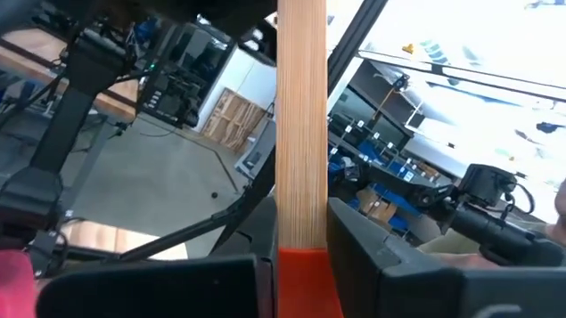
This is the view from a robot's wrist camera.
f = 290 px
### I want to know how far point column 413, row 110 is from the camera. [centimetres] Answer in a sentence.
In camera coordinates, point column 413, row 110 has a depth of 522 centimeters.

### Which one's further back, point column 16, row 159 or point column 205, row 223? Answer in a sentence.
Of point column 16, row 159 and point column 205, row 223, the camera is farther from point column 16, row 159.

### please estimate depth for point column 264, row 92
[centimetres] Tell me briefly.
The scene depth at point column 264, row 92 is 489 centimeters.

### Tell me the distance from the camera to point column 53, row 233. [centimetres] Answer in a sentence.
From the viewpoint of this photo, point column 53, row 233 is 53 centimeters away.

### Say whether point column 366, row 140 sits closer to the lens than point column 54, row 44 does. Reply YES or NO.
NO

